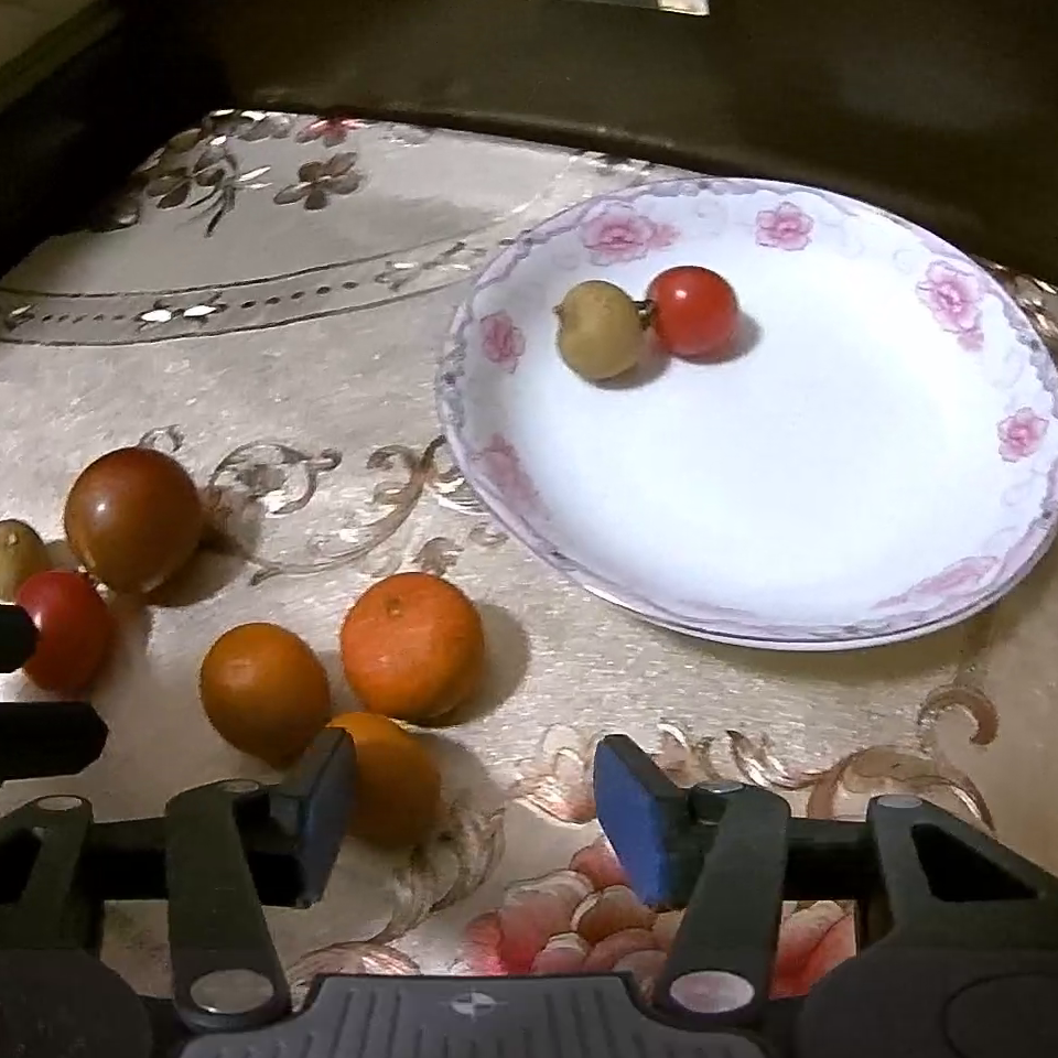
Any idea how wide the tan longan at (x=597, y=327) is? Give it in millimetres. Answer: 25 millimetres.
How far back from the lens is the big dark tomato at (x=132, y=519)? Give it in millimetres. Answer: 209 millimetres.
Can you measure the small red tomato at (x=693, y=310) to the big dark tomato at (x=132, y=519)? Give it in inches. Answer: 6.8 inches.
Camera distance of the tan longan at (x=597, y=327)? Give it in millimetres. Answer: 231 millimetres.
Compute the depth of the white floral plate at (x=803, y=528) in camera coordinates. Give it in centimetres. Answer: 20.7 centimetres.
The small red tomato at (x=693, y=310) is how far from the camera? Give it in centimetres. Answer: 23.1 centimetres.
